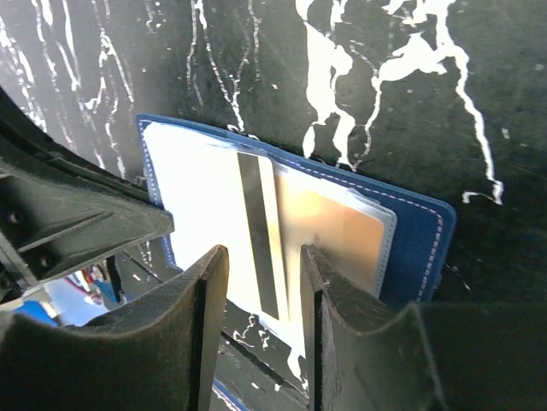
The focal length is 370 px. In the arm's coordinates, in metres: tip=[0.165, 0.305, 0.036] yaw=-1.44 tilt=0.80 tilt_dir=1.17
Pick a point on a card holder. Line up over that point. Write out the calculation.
Card holder: pixel (426, 214)
Spot straight below the gripper: (294, 232)
Error right in the picture ≈ 0.053 m
Error up in the picture ≈ 0.028 m
Picture right, in the arm's axes = (cos(yaw), sin(yaw)) = (cos(-1.44), sin(-1.44)) = (0.130, -0.991)
Picture up, in the arm's axes = (-sin(yaw), cos(yaw)) = (0.991, 0.130)
Move = error right × picture right + error up × picture up = 0.053 × (0.130, -0.991) + 0.028 × (0.991, 0.130) = (0.035, -0.049) m
Goal = tip + move = (0.165, 0.305) + (0.035, -0.049) = (0.200, 0.256) m
Distance to move = √(0.035² + (-0.049)²) = 0.060 m
Lined up before moving (within 0.02 m)? 0.060 ≥ 0.02, so no
